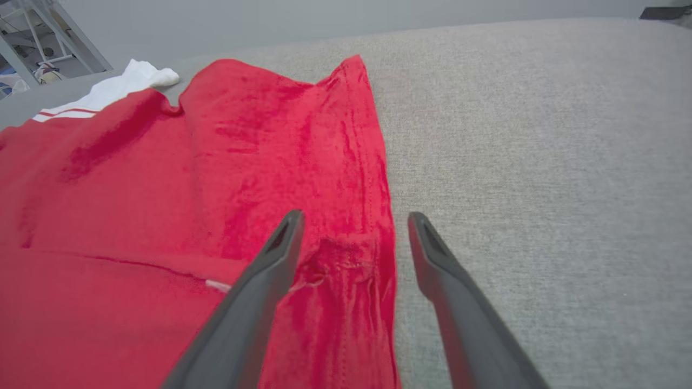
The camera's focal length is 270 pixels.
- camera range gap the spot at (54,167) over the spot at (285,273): 108 millimeters.
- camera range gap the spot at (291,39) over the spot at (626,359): 436 millimeters.
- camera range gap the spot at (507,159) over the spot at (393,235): 29 millimeters.
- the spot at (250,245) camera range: 144 millimeters.
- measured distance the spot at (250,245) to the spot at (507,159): 156 millimeters.
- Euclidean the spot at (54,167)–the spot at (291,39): 461 millimeters.
